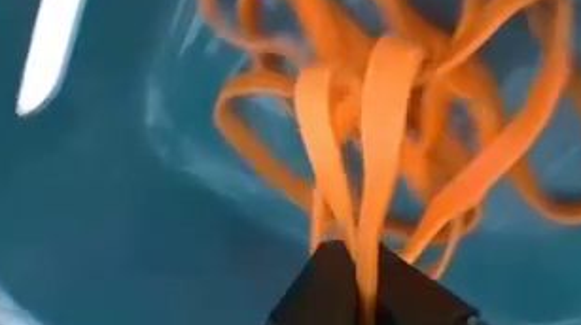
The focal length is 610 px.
1. Camera-to-surface at (192,108) range? [cm] Roughly is fine. Spell it out.
fifteen centimetres
2. Camera-to-surface at (70,121) range? [cm] Roughly is fine. Spell it out.
thirteen centimetres
3. Camera-to-surface at (216,29) range? [cm] Roughly is fine. Spell it out.
fourteen centimetres
